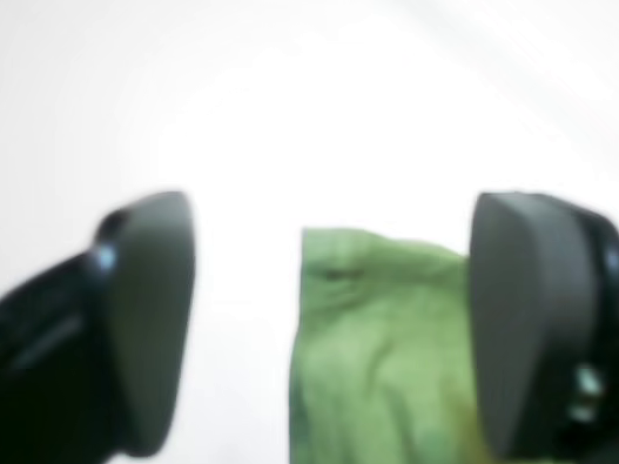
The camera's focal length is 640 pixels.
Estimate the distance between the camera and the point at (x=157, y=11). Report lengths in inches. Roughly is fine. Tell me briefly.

Maybe 12 inches.

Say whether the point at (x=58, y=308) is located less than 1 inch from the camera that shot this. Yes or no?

No

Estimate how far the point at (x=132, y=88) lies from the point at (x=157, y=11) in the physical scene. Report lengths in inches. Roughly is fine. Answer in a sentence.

I'd say 2 inches.

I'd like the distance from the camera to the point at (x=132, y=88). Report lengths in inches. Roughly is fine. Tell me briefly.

11 inches from the camera.

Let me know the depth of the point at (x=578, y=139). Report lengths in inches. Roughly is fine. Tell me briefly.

Depth: 9 inches.

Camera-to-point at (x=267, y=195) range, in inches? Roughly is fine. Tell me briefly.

Roughly 9 inches from the viewpoint.

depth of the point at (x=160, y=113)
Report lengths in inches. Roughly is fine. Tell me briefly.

11 inches or so.

